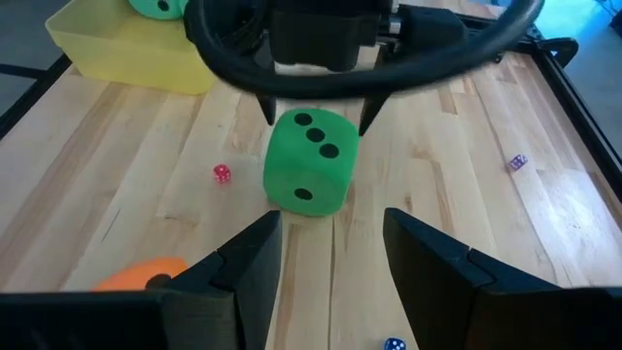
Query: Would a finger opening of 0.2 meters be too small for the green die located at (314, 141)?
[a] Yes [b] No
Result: [b]
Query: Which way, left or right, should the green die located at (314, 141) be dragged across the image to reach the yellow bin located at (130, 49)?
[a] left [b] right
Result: [a]
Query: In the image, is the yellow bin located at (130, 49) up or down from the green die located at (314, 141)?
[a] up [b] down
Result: [a]
